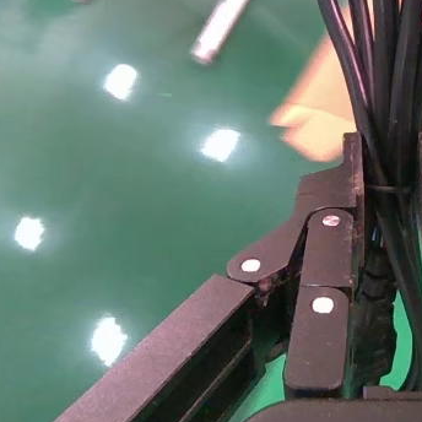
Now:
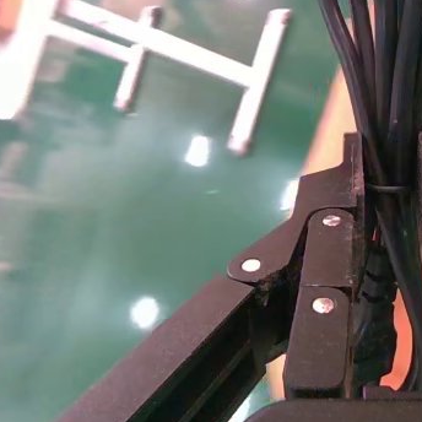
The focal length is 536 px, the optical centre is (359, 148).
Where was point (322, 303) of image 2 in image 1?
on the gripper
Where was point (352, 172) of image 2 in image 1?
on the gripper
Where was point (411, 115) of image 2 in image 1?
on the gripper
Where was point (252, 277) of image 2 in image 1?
on the gripper
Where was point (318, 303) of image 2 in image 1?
on the gripper
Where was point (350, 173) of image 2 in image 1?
on the gripper
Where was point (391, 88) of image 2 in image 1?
on the gripper
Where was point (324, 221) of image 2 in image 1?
on the gripper
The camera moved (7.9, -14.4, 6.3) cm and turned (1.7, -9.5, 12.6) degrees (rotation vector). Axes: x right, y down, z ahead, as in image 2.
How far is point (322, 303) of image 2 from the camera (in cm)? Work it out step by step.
Same point in image 1: it moves with the camera, so can't triangulate
Estimated depth ≈ 9.6 cm
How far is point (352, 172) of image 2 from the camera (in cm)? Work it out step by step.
Same point in image 1: it moves with the camera, so can't triangulate
Estimated depth ≈ 14.3 cm
